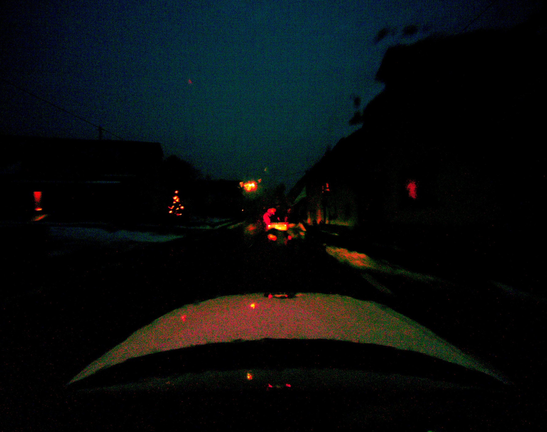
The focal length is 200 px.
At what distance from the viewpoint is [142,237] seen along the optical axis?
41.2 feet

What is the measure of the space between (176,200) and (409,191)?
24363 mm

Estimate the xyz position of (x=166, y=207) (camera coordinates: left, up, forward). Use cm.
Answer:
(1603, 109, 2969)

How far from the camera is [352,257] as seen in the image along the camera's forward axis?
6.43 metres

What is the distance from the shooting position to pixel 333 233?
572 inches

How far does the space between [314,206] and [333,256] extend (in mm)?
18406

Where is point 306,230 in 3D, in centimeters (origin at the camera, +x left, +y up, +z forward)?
(-259, -135, 1843)

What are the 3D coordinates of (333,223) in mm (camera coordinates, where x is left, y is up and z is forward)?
(-5140, -800, 18662)

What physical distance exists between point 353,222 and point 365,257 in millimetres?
8792

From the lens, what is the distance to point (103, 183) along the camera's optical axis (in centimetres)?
1853

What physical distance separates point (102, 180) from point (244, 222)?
18.7m

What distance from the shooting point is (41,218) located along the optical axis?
1854cm

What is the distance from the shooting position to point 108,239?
11.2 m

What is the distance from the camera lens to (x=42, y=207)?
63.3 ft

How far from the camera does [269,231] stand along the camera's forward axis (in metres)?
15.7

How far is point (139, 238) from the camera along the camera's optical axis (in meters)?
12.3
